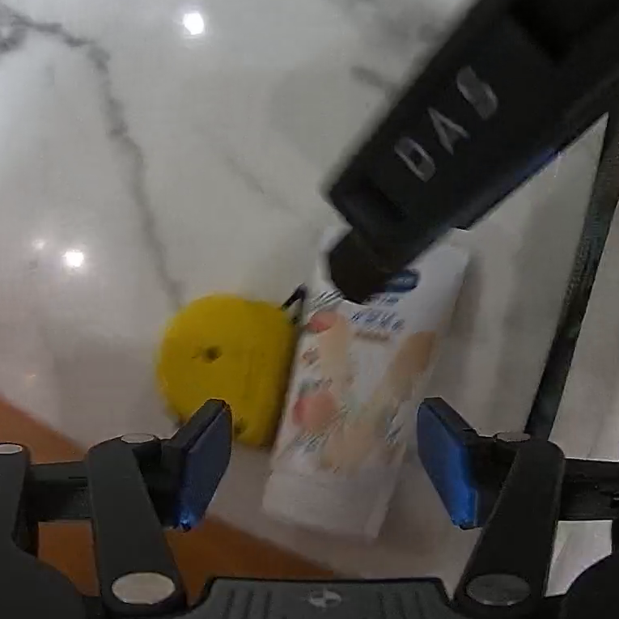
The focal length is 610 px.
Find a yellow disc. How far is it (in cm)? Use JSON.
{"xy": [219, 365], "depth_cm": 21.6}
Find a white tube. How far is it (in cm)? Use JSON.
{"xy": [362, 385], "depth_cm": 20.4}
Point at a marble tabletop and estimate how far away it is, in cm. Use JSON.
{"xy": [127, 69], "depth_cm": 29.7}
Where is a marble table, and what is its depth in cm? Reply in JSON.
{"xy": [61, 69], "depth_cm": 30.9}
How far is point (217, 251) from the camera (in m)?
0.25
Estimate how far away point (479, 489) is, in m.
0.10
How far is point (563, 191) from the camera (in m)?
0.23
